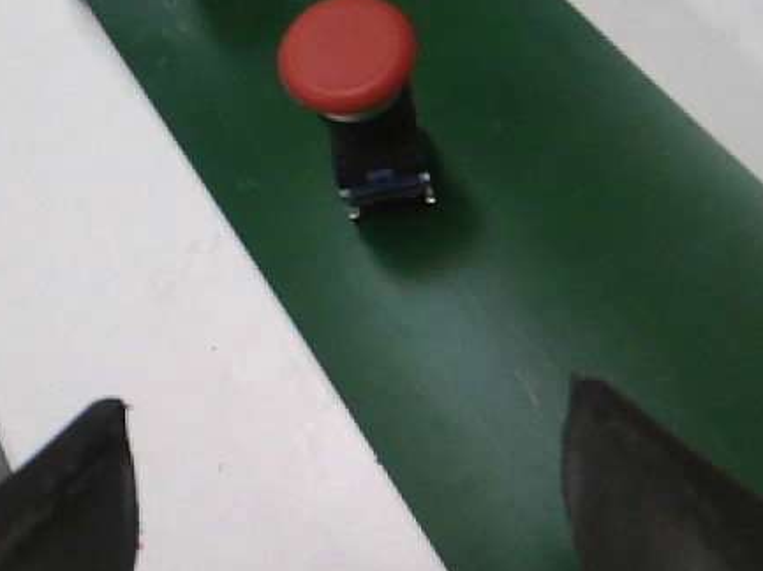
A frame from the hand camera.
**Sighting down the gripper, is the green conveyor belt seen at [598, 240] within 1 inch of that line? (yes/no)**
no

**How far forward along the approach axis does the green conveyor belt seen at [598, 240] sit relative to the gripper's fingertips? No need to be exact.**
~6 inches

